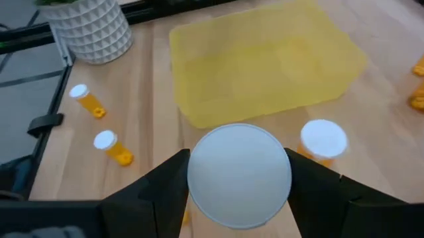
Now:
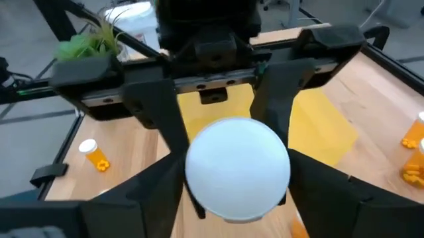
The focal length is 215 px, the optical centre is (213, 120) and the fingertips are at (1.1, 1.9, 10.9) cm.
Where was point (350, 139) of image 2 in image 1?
[358, 69]
